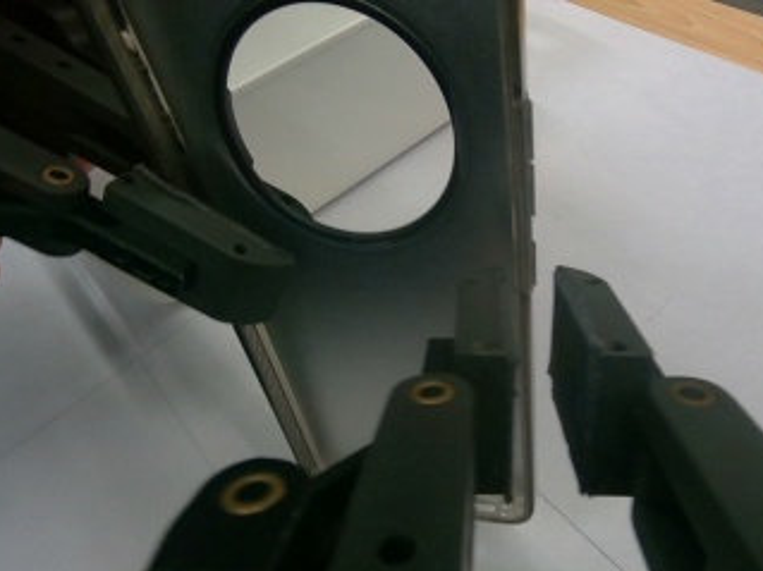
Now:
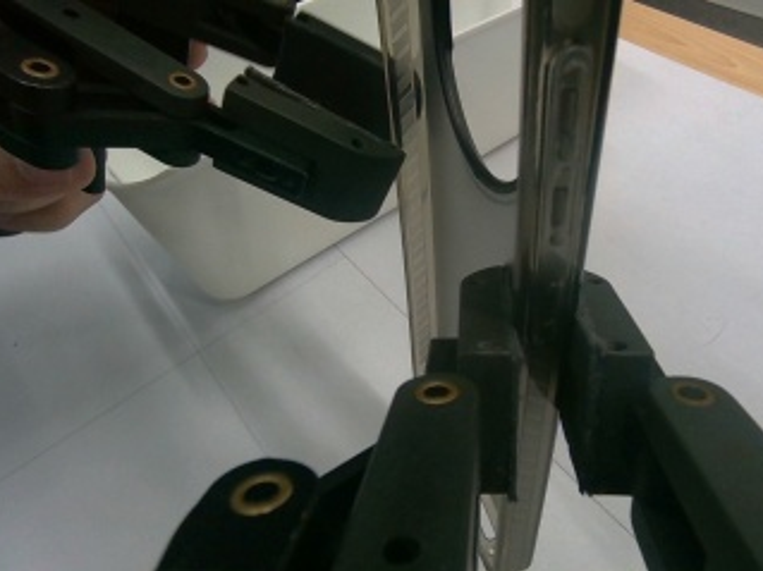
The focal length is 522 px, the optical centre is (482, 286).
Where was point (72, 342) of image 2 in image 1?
[13, 357]
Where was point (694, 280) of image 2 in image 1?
[639, 254]
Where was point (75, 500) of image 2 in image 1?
[15, 517]
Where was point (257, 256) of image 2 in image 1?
hidden
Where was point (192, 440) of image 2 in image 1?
[133, 449]
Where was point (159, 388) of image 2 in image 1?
[99, 398]
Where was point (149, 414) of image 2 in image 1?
[90, 425]
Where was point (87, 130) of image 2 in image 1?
moved
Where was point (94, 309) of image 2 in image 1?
[34, 321]
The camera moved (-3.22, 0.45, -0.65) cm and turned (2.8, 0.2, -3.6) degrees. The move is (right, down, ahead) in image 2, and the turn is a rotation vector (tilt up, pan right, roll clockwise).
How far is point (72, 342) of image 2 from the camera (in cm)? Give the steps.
Match in image 1: (13, 357)
Lens distortion: small
Corrected for the turn = (13, 357) rotated by (-2.8, -0.2, 3.6) degrees = (2, 353)
Shift in x = 2 - 72 = -70 px
Pixels from centre = 2 - 482 = -480 px
Depth = (focal length × move right - pixels from centre × move ahead) / shift = (522 × (-3.22) - (-480) × (-0.65)) / (-70) = (-1680.84 - 312) / (-70) = -1992.84 / (-70) = 28.5 cm
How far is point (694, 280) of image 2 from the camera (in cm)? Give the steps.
Match in image 1: (639, 254)
Lens distortion: small
Corrected for the turn = (639, 254) rotated by (-2.8, -0.2, 3.6) degrees = (638, 289)
Shift in x = 638 - 694 = -56 px
Pixels from centre = 638 - 482 = 156 px
Depth = (focal length × move right - pixels from centre × move ahead) / shift = (522 × (-3.22) - 156 × (-0.65)) / (-56) = (-1680.84 - (-101.4)) / (-56) = -1579.44 / (-56) = 28.2 cm
